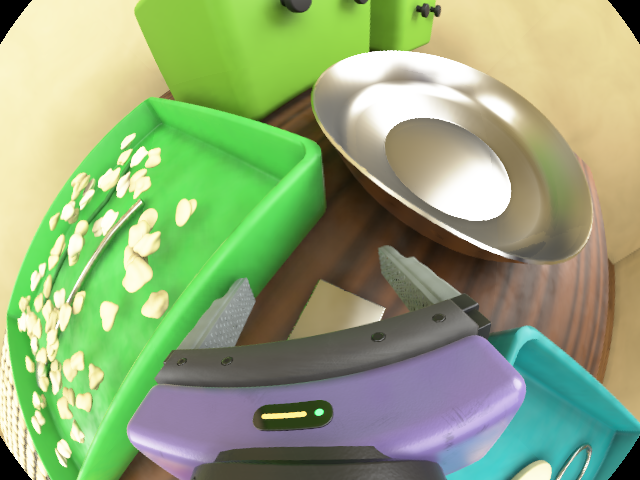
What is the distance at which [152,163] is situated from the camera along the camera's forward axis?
9.64 inches

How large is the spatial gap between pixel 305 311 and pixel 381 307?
0.080 m

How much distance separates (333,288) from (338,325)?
0.040m

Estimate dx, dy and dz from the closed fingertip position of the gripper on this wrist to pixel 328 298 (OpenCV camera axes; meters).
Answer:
(0.014, 0.032, 0.049)

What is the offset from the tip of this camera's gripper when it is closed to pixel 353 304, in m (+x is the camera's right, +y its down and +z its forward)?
(0.040, 0.037, 0.044)

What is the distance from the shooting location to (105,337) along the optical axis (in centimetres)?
20.8

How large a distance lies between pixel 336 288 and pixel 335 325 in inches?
1.56

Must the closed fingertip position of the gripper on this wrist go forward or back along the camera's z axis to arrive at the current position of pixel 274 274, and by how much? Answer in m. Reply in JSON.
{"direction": "forward", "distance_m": 0.064}

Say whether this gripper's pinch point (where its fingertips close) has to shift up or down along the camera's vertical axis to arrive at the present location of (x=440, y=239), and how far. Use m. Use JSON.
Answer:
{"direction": "up", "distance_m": 0.030}

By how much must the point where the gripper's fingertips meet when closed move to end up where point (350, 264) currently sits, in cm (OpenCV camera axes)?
(3.9, -0.2, 6.9)

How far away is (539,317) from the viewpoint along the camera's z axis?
192 mm

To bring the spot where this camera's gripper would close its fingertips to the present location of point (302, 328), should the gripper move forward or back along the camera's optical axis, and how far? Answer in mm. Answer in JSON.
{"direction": "forward", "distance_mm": 37}

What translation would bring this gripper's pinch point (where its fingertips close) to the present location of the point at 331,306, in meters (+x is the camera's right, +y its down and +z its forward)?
(0.017, 0.039, 0.045)

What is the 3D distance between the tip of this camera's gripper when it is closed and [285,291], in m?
0.075

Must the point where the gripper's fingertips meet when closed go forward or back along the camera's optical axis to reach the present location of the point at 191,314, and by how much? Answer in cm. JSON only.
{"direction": "back", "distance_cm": 3.2}

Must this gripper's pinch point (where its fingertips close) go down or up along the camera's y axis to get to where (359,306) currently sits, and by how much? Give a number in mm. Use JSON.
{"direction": "down", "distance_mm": 39}

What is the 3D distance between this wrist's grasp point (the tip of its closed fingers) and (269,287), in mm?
86

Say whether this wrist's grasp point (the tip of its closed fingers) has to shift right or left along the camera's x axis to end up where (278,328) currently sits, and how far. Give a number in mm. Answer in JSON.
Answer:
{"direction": "left", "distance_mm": 40}

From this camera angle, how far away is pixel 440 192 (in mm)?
279

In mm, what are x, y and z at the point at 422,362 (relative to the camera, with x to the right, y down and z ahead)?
(26, 31, 47)
